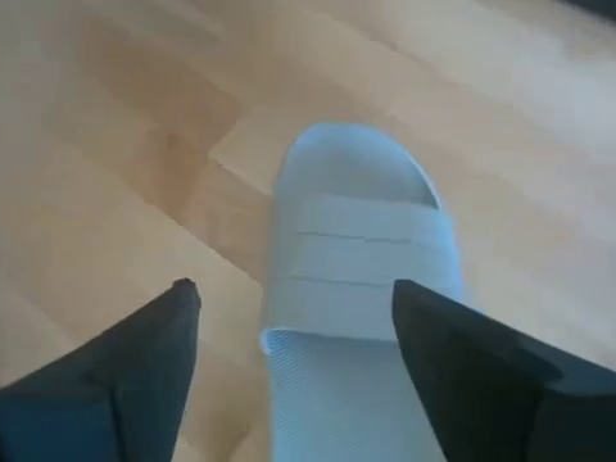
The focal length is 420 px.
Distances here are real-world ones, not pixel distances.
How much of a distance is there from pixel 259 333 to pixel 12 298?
0.16 metres

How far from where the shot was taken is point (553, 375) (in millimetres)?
63

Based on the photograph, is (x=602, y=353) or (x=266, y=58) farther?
(x=266, y=58)

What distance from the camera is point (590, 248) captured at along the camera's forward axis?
0.870ft

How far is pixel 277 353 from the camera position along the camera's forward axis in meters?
0.24

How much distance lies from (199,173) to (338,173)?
0.09 metres

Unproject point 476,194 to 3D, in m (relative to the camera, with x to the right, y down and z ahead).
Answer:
(0.105, -0.023, 0.274)

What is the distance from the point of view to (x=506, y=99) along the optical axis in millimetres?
295

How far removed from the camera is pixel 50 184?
27.2 centimetres

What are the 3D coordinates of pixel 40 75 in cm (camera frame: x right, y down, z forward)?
(-20.5, -12.0, 29.8)

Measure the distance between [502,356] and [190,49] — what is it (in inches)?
12.02

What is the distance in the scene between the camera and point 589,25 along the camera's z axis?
0.31 metres

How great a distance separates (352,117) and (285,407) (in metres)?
0.19

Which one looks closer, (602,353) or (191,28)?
(602,353)

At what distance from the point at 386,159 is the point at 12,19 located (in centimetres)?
31.9

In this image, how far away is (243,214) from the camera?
0.27 metres

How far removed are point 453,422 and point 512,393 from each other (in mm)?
21

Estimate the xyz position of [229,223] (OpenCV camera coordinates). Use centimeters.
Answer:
(-5.1, -0.5, 26.5)

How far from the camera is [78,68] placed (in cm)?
29.9

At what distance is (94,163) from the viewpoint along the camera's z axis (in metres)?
0.28
